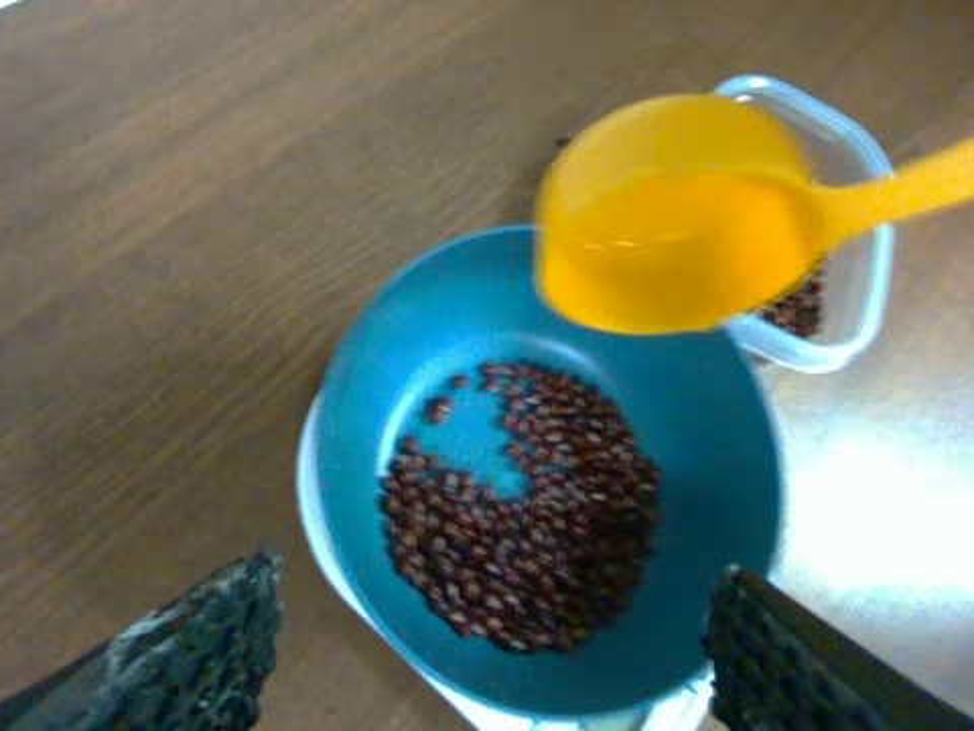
Suppose you drive the end effector forward by 15 centimetres. Would you still come up short of the yellow scoop at pixel (690, 220)? Return a boolean.
False
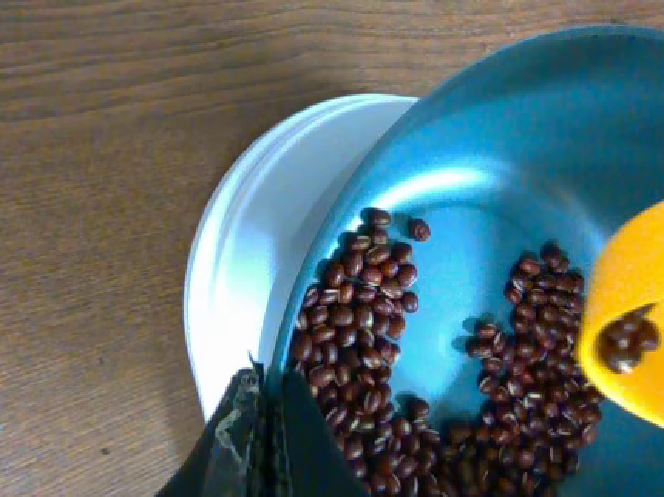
Suppose you drive the end effector forward by 2.9 centimetres. Would you still come up short of the teal bowl at pixel (606, 116)? Return a boolean.
True
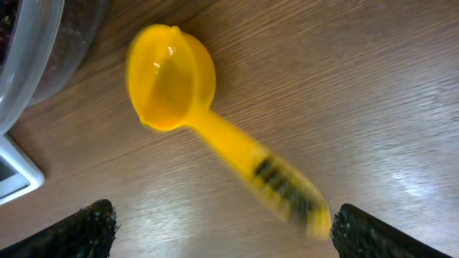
Suppose you drive the end effector forward by 20 centimetres. Would you still come up short of the yellow scoop at pixel (156, 49)? Return a boolean.
False
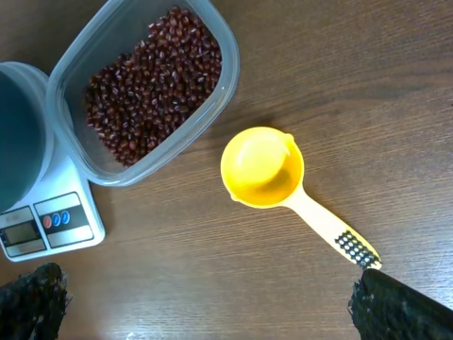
Suppose you drive the end effector forward by 10 centimetres. Would you still come up short of the container at pixel (116, 28)? Return a boolean.
True
